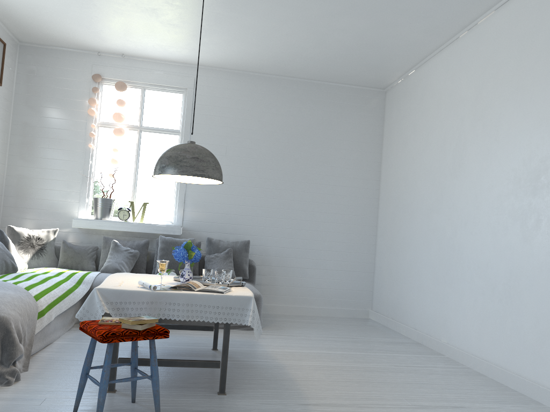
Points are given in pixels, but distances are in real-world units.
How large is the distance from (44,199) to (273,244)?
3381 millimetres

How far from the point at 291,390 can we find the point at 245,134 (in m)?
4.53

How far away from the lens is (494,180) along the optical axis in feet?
15.3

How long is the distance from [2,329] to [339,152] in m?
5.42

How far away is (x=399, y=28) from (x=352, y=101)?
215 cm

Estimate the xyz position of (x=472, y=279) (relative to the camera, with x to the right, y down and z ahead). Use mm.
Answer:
(2032, 666, 4902)

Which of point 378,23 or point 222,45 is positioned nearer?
point 378,23

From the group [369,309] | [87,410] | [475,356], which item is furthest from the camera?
[369,309]

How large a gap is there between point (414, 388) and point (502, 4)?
3.81 m

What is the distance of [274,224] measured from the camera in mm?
7350

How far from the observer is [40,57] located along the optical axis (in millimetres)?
6877

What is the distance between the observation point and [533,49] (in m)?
4.26

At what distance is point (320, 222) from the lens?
24.5 ft

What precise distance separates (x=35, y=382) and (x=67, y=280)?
7.34 feet

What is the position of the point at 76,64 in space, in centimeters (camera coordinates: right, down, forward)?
(-290, -220, 696)

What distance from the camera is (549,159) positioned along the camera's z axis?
155 inches

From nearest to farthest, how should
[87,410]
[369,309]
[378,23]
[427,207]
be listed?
[87,410] < [378,23] < [427,207] < [369,309]

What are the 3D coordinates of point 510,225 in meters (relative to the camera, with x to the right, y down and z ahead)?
(2.16, 0.10, 4.38)

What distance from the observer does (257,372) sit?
4.05 meters

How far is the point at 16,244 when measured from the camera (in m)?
6.04

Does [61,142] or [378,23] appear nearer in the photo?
[378,23]

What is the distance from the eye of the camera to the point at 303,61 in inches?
266

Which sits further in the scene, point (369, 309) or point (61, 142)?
point (369, 309)
